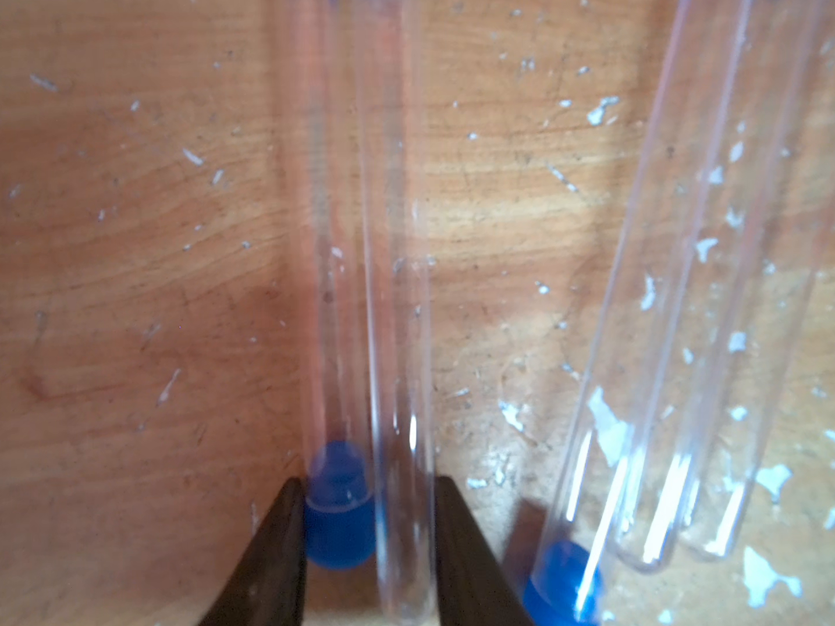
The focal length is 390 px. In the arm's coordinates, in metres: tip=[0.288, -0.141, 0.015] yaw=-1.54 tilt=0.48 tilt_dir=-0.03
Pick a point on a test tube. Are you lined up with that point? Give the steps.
Test tube: at (324, 263)
Spot straight below the gripper: (371, 496)
Error right in the image ≈ -0.011 m
Error up in the image ≈ 0.053 m
Image right, in the arm's axes = (cos(yaw), sin(yaw)) = (cos(-1.54), sin(-1.54)) = (0.031, -1.000)
Image up, in the arm's axes = (-sin(yaw), cos(yaw)) = (1.000, 0.031)
Move = error right × image right + error up × image up = -0.011 × (0.031, -1.000) + 0.053 × (1.000, 0.031) = (0.053, 0.013) m
Target = tip + move = (0.288, -0.141) + (0.053, 0.013) = (0.341, -0.128) m
Distance to move = √(0.053² + 0.013²) = 0.055 m
Lined up (within 0.02 m)? 0.055 ≥ 0.02, so no
